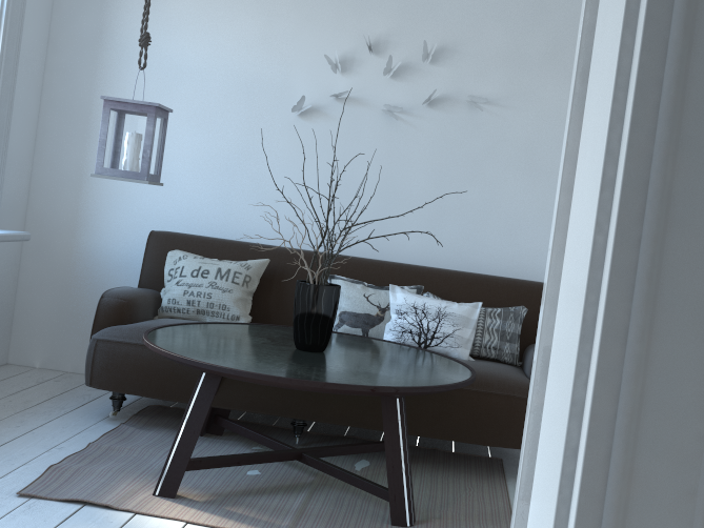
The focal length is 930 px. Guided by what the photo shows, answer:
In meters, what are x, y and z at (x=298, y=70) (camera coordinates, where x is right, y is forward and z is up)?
(-0.29, 4.98, 1.03)

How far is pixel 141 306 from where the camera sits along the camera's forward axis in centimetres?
444

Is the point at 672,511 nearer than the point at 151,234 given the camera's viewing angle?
Yes

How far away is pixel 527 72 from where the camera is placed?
4.85m

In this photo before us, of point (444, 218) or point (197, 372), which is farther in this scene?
point (444, 218)

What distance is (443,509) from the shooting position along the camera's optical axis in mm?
3499

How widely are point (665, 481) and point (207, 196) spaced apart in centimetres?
433

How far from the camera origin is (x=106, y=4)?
5.07 m

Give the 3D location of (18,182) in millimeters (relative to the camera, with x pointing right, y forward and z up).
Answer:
(-1746, 5028, 431)

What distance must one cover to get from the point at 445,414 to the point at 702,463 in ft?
10.2

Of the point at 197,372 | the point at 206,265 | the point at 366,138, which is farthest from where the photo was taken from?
the point at 366,138

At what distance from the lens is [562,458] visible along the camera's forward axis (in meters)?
0.96

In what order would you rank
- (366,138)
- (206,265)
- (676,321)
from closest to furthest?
(676,321)
(206,265)
(366,138)

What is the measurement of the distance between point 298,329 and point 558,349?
2.62 m

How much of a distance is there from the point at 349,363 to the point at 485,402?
752mm

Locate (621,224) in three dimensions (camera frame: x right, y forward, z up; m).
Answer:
(0.27, 0.91, 0.04)

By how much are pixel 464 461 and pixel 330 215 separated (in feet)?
4.95

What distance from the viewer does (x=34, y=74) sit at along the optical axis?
5019mm

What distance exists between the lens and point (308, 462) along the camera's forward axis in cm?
368

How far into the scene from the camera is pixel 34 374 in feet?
16.4

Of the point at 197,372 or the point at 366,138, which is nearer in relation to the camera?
the point at 197,372

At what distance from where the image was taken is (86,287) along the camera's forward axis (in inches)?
203

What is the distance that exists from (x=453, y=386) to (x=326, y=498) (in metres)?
0.65
